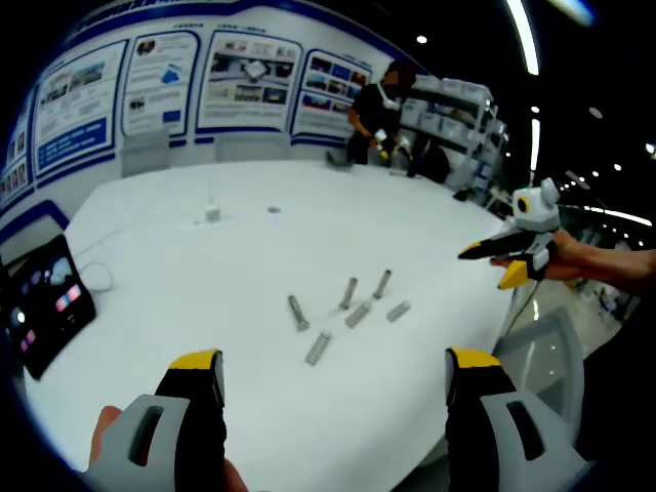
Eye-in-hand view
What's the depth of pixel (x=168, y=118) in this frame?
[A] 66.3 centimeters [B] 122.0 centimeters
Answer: [B]
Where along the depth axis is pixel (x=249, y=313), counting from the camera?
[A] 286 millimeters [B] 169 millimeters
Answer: [A]
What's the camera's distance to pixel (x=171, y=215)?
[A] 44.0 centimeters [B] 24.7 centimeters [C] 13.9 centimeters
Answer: [A]
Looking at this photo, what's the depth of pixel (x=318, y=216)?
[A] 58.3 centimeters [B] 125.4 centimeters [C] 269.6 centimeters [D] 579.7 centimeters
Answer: [A]
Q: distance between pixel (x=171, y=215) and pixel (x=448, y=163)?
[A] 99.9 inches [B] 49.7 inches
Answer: [A]
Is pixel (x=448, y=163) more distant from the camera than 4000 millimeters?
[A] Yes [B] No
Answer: [B]
